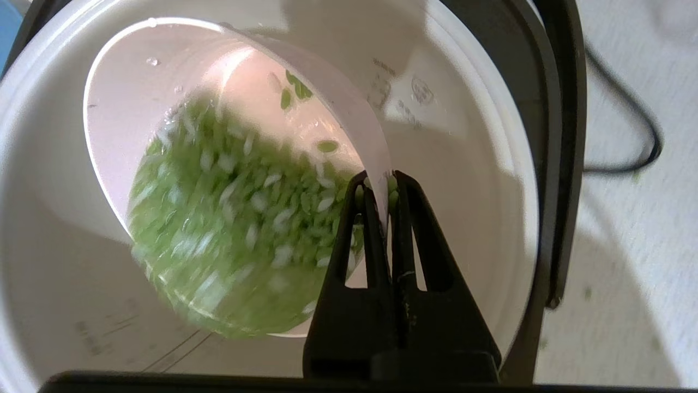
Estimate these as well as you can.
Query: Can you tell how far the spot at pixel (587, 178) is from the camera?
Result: 11.5in.
